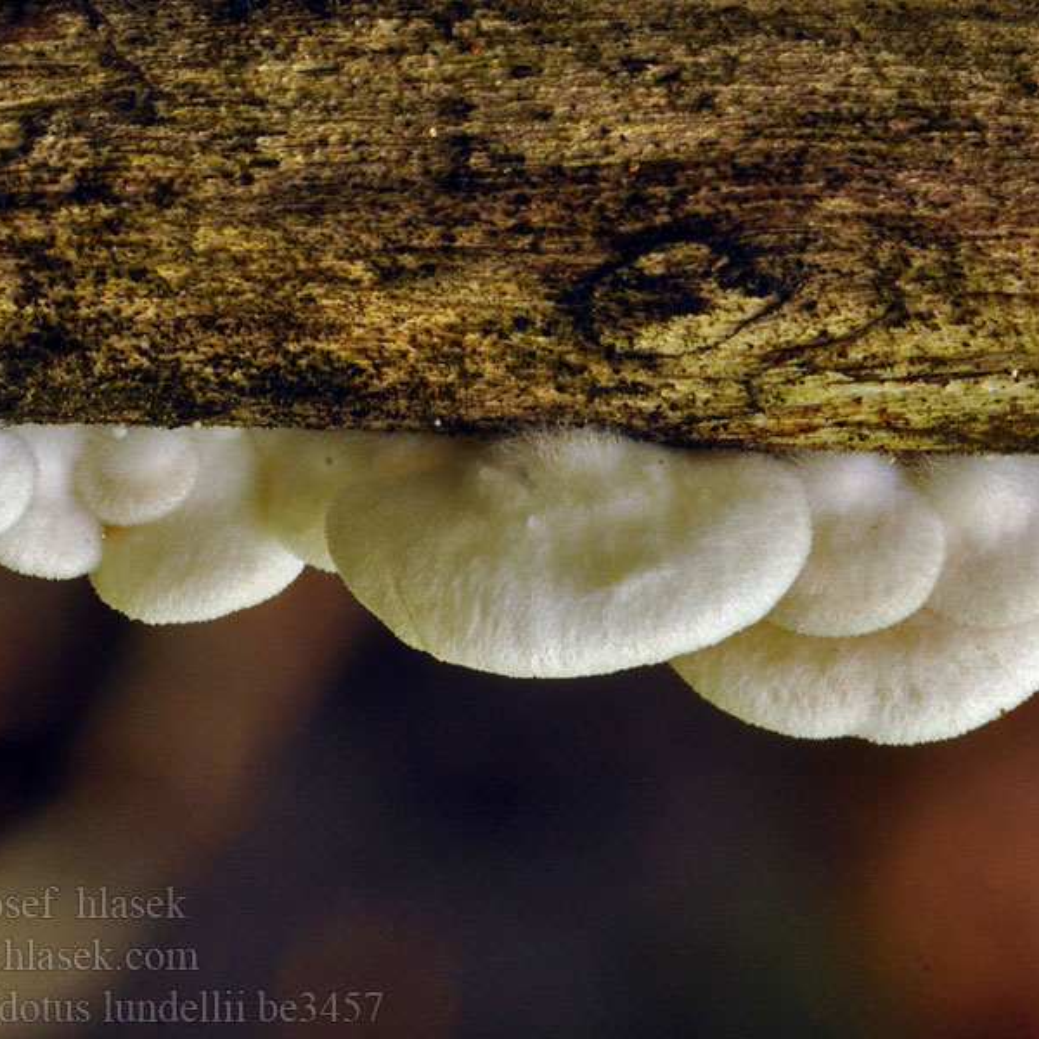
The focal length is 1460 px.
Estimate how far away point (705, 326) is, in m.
0.043
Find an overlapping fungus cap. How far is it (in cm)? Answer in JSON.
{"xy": [570, 548], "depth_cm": 4.6}
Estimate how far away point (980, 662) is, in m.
0.054
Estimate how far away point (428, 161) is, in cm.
4.3
